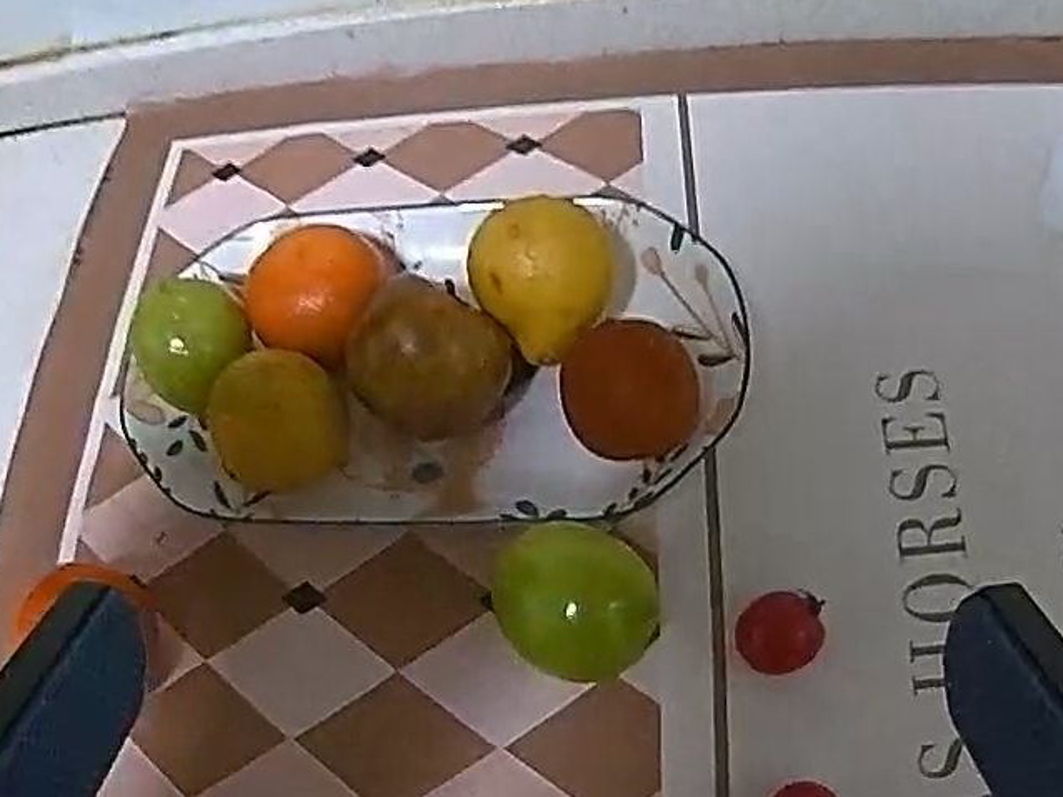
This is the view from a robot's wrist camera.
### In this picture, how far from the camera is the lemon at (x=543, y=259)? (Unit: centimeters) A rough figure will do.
Approximately 41 centimeters.

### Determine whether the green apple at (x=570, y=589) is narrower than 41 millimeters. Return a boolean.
False

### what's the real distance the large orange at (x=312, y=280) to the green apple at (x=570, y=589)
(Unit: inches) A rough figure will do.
It's about 7 inches.

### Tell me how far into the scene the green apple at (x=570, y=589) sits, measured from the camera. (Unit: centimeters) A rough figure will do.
It's about 34 centimeters away.

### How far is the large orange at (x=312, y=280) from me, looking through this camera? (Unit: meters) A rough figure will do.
Estimated at 0.43 meters.

